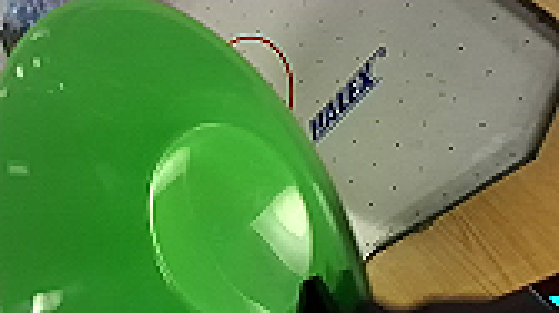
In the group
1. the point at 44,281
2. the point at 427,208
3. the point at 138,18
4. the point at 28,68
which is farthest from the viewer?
the point at 427,208

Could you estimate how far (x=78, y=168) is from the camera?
0.593 ft

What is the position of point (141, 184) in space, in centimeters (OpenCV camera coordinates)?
(-8.7, 1.8, 19.1)

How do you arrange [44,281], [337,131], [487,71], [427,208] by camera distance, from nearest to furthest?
1. [44,281]
2. [487,71]
3. [427,208]
4. [337,131]

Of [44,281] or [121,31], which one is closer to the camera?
[121,31]

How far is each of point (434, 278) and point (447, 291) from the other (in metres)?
0.012

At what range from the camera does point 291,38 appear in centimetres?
27.7

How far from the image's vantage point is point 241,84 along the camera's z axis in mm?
112

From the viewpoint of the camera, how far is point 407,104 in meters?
0.229

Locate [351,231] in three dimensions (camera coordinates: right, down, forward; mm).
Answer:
(22, 22, 90)

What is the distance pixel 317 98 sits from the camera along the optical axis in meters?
0.270

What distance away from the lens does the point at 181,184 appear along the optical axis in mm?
181

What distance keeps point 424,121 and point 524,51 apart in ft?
0.230

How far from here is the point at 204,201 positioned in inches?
6.84

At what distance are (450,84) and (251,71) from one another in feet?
0.572

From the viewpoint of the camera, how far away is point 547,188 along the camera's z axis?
0.179 metres

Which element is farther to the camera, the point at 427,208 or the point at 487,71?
the point at 427,208

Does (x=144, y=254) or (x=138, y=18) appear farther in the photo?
(x=144, y=254)

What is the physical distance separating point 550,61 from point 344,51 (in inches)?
5.26

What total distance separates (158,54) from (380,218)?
20.8cm

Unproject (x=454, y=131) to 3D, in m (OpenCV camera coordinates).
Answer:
(0.125, -0.018, 0.214)

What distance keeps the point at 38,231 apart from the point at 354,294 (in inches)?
7.08

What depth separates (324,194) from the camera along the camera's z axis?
88 millimetres
